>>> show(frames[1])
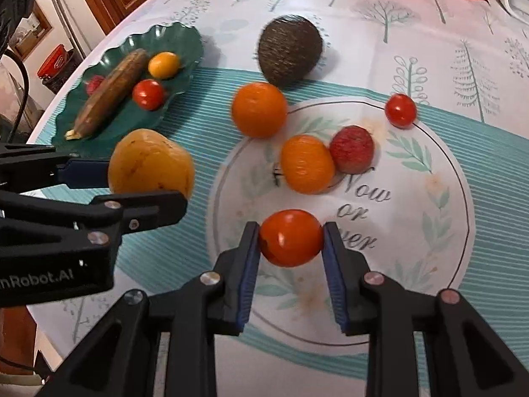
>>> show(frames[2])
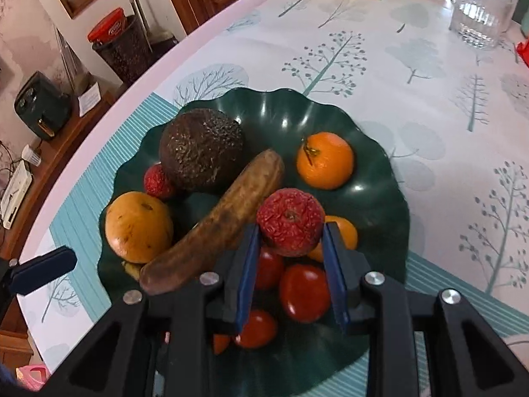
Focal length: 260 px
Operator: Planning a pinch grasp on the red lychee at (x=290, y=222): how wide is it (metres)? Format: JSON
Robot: {"answer_m": 0.032}
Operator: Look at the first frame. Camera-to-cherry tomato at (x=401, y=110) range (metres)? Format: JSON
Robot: {"answer_m": 0.189}
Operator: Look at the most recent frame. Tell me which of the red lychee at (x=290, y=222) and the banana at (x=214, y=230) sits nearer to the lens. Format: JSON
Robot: {"answer": "red lychee"}
